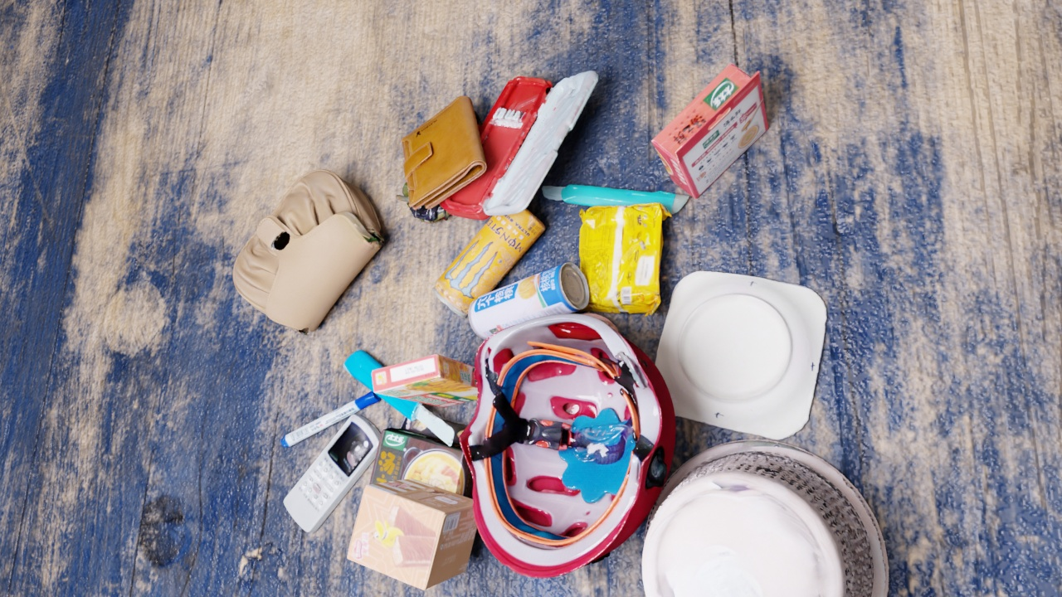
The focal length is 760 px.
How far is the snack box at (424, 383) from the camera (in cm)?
82.9
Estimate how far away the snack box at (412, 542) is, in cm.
78.4
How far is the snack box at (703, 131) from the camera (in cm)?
79.9
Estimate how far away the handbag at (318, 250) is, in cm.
97.8
